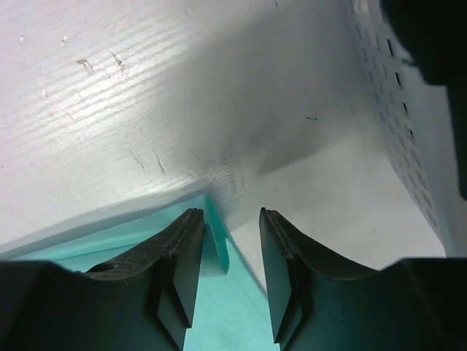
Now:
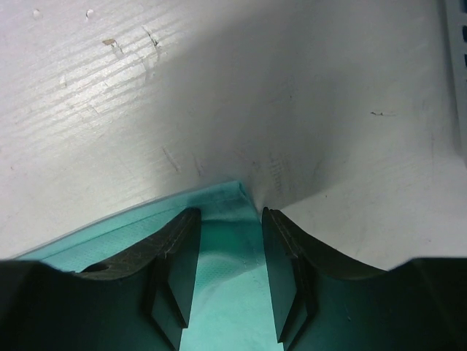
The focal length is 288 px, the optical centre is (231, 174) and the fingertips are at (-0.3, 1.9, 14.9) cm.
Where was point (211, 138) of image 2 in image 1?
[170, 140]
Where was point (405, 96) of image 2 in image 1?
[334, 103]
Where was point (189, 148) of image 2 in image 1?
[152, 148]
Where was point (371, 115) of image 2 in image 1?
[307, 119]
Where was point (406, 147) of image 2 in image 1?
[341, 147]
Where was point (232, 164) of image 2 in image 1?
[190, 163]
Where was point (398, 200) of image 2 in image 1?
[340, 194]
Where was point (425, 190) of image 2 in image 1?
[363, 185]
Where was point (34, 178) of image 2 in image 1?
[21, 174]
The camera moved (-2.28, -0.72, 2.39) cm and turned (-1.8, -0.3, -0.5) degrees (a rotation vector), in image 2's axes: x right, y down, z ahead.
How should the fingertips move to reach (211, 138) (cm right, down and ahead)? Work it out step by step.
In image 1: (170, 140)
Lens distortion: small
Without the rotation = (170, 140) rotated by (1.8, 0.3, 0.5) degrees = (172, 130)
Parallax in x = 172 − 211 = -39 px
Pixels from centre = 172 − 231 = -59 px
Depth = (focal length × move right − pixels from centre × move ahead) / parallax = (288 × (-2.28) − (-59) × 2.39) / (-39) = (-656.64 − (-141.01)) / (-39) = -515.63 / (-39) = 13.2 cm
Right of the camera = (x − centre x) × depth / focal length = (211 − 231) × 13.2 / 288 = -0.9 cm
Down from the camera = (y − centre y) × depth / focal length = (138 − 174) × 13.2 / 288 = -1.6 cm
Offset = (right, down, depth) − fingertips = (-0.9, -1.6, 13.2) − (-0.3, 1.9, 14.9) = (-0.6, -3.5, -1.7) cm
If I closed now, would that point be between the fingertips? no
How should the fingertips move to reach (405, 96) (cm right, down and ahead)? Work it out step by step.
In image 1: (334, 103)
Lens distortion: small
Without the rotation = (334, 103) rotated by (1.8, 0.3, 0.5) degrees = (337, 94)
Parallax in x = 337 − 405 = -68 px
Pixels from centre = 337 − 231 = 106 px
Depth = (focal length × move right − pixels from centre × move ahead) / parallax = (288 × (-2.28) − 106 × 2.39) / (-68) = (-656.64 − 253.34) / (-68) = -909.98 / (-68) = 13.4 cm
Right of the camera = (x − centre x) × depth / focal length = (405 − 231) × 13.4 / 288 = 8.1 cm
Down from the camera = (y − centre y) × depth / focal length = (96 − 174) × 13.4 / 288 = -3.6 cm
Offset = (right, down, depth) − fingertips = (8.1, -3.6, 13.4) − (-0.3, 1.9, 14.9) = (8.4, -5.5, -1.5) cm
If I closed now, would that point be between the fingertips? no
